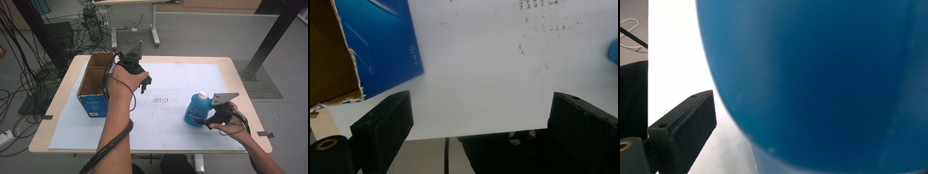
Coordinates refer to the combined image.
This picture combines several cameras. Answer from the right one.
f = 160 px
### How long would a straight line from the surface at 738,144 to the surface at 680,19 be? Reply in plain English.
A string stretched from the surface at 738,144 to the surface at 680,19 would measure 26.5 cm.

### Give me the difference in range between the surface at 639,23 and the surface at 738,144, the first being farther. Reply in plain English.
How much farther the surface at 639,23 is than the surface at 738,144 from the camera: 128.6 cm.

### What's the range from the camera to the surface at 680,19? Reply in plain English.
Measured from the camera, the surface at 680,19 is 29.3 cm away.

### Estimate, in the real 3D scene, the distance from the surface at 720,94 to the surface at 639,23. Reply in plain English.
The vector from the surface at 720,94 to the surface at 639,23 has a length of 181.4 cm.

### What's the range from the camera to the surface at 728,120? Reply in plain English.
The z-distance from the camera to the surface at 728,120 is 17.6 cm.

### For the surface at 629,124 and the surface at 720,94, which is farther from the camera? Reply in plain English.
Checking the surface at 629,124 against the surface at 720,94, the farther from the camera turns out to be the surface at 629,124.

